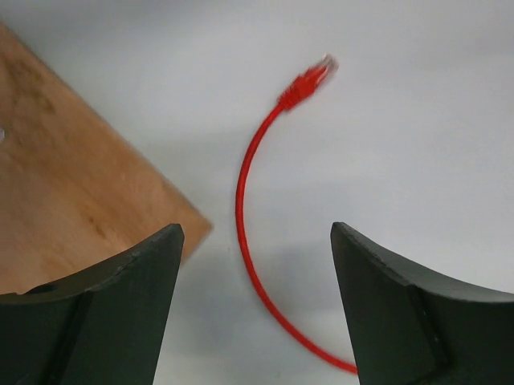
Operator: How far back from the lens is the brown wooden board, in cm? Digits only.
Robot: 22.4
